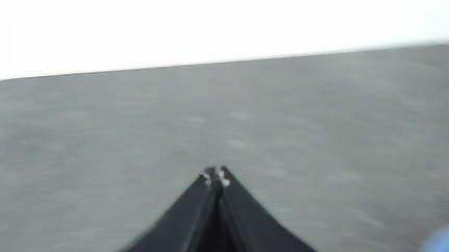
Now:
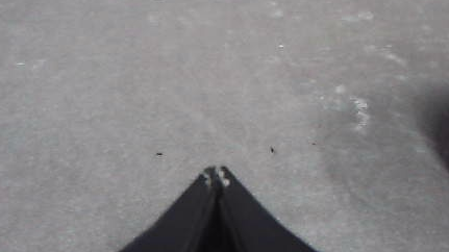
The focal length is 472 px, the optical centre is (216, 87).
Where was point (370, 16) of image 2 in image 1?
[351, 173]
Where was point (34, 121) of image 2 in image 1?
out of view
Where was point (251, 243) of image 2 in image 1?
on the gripper
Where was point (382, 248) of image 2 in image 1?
out of view
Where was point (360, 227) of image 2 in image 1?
out of view
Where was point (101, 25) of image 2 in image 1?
[134, 188]
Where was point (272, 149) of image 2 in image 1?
out of view
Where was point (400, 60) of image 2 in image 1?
[373, 222]
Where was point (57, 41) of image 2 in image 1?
[100, 206]
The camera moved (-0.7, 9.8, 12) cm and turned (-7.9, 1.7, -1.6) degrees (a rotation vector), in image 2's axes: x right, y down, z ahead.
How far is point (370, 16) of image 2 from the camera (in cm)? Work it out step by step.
Match in image 1: (351, 173)
Lens distortion: small
Without the rotation = (351, 173) rotated by (7.9, -1.7, 1.6) degrees = (332, 110)
Disparity in y = 110 - 16 = 94 px
Pixels from centre = 110 - 87 = 23 px
Depth = (focal length · move down - pixels from centre · move ahead) / disparity = (472 · 9.8 - 23 · 12) / 94 = (4625.6 - 276) / 94 = 4349.6 / 94 = 46.3 cm
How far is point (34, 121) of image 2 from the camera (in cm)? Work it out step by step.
Match in image 1: out of view, so can't triangulate
Depth ≈ 33.1 cm
